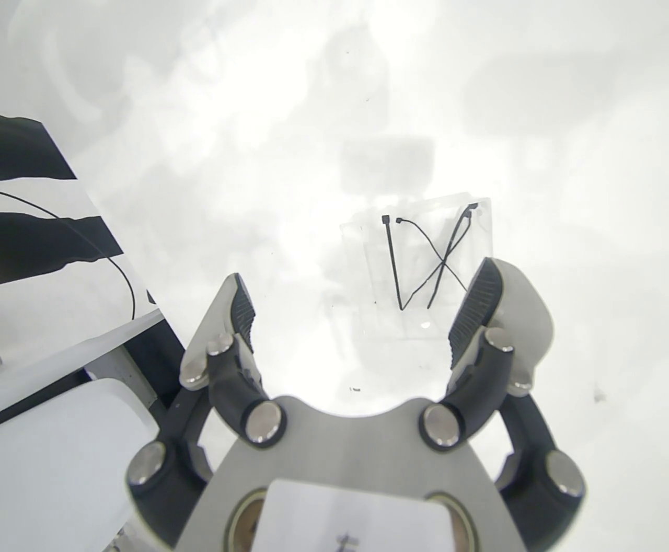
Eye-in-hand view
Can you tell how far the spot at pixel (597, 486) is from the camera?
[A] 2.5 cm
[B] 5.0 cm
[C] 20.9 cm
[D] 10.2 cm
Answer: C
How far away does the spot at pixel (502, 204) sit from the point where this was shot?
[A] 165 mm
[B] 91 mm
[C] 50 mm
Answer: A
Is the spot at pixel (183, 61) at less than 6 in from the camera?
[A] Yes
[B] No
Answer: B
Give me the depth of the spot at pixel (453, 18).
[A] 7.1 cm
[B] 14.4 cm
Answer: B
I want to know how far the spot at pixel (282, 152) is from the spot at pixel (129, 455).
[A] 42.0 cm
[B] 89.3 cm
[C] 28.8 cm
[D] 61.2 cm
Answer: A
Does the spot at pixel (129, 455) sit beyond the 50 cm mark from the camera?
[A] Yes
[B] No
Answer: B
